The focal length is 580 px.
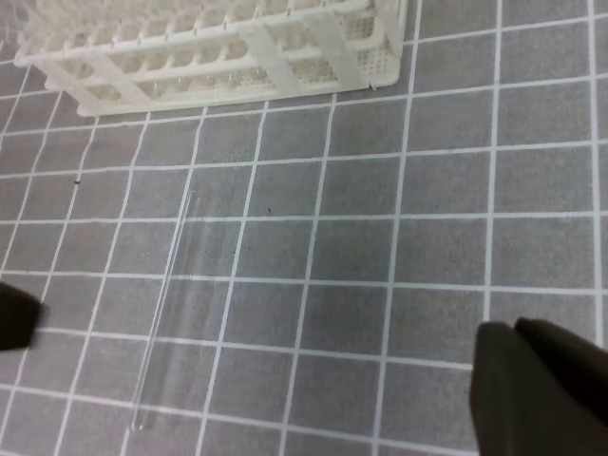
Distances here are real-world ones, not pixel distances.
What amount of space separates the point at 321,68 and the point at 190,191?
0.373 feet

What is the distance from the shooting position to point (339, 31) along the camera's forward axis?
1.016ft

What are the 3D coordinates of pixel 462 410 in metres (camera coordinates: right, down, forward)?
(0.077, 0.077, 0.267)

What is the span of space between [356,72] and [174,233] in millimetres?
150

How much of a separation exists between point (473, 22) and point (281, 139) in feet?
0.434

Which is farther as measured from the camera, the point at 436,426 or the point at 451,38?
the point at 451,38

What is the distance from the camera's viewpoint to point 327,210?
1.094 feet

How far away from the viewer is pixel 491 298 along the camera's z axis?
0.281 meters

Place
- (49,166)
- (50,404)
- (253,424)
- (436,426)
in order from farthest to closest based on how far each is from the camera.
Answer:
(49,166)
(50,404)
(253,424)
(436,426)

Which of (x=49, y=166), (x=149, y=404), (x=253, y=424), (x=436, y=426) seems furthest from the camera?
(x=49, y=166)

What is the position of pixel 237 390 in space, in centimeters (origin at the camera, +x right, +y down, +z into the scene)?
(-3.0, 7.9, 31.3)

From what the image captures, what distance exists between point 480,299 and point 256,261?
127 millimetres

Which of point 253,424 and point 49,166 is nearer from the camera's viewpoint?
point 253,424

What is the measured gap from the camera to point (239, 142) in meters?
0.377

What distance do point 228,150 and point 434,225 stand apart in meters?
0.147

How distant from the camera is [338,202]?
1.091 ft

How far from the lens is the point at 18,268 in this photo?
410 millimetres

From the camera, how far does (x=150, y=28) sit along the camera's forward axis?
351 millimetres

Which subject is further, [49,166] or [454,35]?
[49,166]

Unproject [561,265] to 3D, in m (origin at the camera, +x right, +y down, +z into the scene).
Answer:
(0.126, 0.010, 0.274)

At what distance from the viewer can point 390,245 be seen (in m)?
0.311

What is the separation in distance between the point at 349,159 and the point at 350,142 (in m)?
0.012

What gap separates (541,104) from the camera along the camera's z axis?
30.8cm
